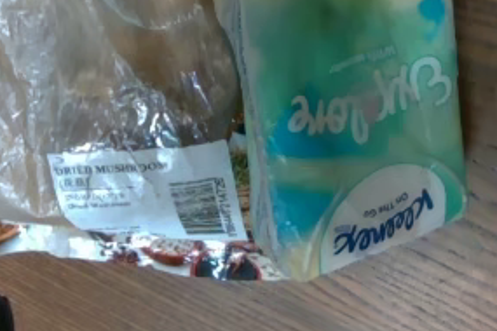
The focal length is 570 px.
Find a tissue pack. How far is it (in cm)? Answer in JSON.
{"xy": [356, 101], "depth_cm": 12.3}
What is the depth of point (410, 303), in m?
0.18
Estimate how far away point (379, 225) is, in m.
0.13
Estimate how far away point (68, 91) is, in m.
0.14
